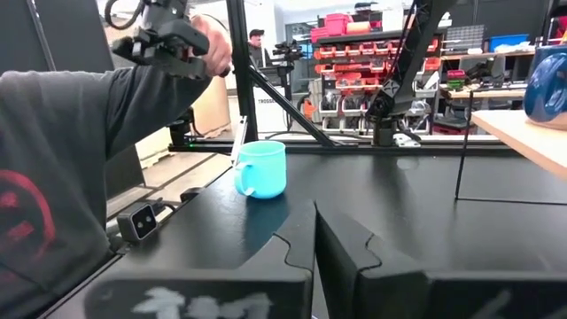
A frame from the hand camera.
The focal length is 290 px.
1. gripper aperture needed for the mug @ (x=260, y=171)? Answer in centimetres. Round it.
roughly 9 cm
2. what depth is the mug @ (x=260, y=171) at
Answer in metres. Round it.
That's 0.51 m.
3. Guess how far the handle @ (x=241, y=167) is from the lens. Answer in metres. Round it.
Estimated at 0.50 m.
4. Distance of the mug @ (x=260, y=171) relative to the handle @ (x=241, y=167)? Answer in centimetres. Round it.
Estimated: 3 cm.
